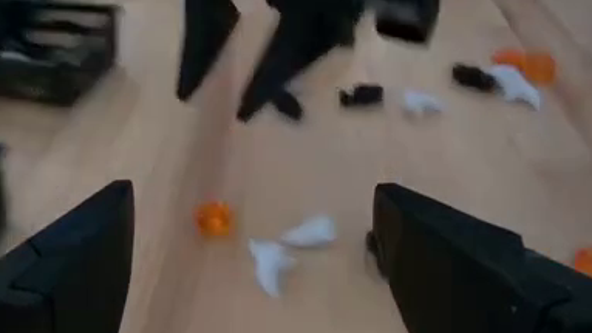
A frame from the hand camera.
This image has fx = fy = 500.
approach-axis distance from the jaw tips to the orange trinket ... 176 millimeters
